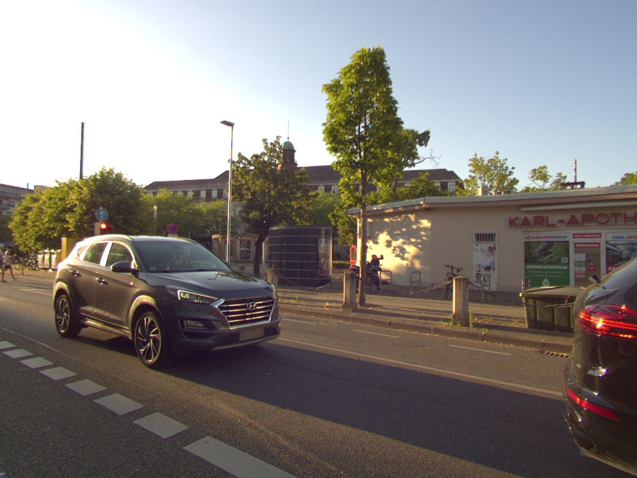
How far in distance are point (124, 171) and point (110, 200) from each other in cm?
321

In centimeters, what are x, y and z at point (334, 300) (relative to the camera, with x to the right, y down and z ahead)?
(49, 193, 1310)

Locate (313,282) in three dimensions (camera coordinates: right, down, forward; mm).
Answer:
(-237, 1855, 17928)

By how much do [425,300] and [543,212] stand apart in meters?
7.26

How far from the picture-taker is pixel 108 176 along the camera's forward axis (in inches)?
1091

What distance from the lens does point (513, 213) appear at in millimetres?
17745

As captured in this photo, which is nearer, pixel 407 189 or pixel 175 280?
pixel 175 280

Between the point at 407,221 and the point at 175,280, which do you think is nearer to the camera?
the point at 175,280

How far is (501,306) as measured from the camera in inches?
485

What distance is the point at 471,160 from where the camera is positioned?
3451 cm

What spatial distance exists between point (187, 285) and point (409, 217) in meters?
16.5

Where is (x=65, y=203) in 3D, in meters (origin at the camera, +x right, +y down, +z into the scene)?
(-19.06, -2.56, 29.23)

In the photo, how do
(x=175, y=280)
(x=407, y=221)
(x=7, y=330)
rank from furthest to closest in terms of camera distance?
(x=407, y=221) > (x=7, y=330) > (x=175, y=280)

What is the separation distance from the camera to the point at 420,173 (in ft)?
98.3

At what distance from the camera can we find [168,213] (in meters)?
73.9

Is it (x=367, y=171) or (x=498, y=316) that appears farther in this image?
(x=367, y=171)

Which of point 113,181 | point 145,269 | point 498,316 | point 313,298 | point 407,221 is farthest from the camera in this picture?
point 113,181

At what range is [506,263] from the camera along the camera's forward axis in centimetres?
1777

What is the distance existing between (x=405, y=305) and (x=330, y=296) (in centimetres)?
339

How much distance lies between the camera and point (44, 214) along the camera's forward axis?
33.0 metres

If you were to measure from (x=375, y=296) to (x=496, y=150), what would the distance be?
2470cm

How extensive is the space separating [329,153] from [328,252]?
25.8 ft

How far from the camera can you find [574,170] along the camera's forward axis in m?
39.8
